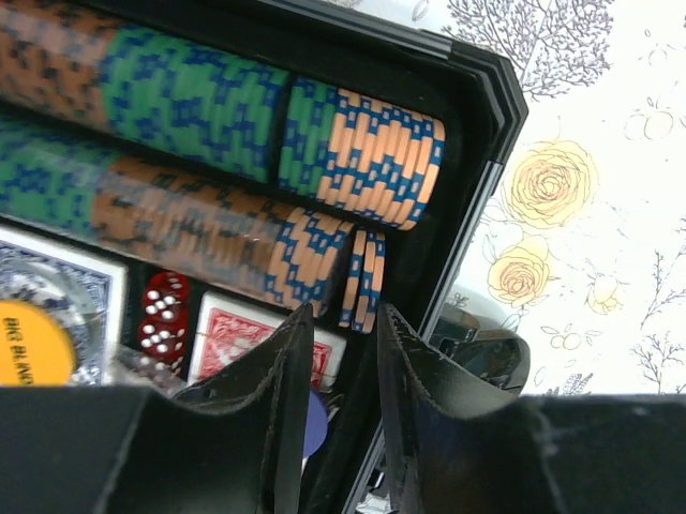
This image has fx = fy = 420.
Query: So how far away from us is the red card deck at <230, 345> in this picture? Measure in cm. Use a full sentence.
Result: The red card deck at <230, 345> sits 18.6 cm from the camera.
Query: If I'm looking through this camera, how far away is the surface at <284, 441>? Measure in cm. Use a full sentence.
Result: The surface at <284, 441> has a depth from the camera of 7.7 cm.
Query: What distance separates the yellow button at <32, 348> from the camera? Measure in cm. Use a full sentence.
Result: From the viewpoint of this photo, the yellow button at <32, 348> is 18.3 cm away.
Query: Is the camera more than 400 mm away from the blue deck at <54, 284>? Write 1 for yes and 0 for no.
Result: 0
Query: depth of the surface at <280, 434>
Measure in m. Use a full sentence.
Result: The z-distance from the camera to the surface at <280, 434> is 0.072 m.
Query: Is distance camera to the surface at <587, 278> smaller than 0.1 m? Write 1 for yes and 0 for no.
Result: 0
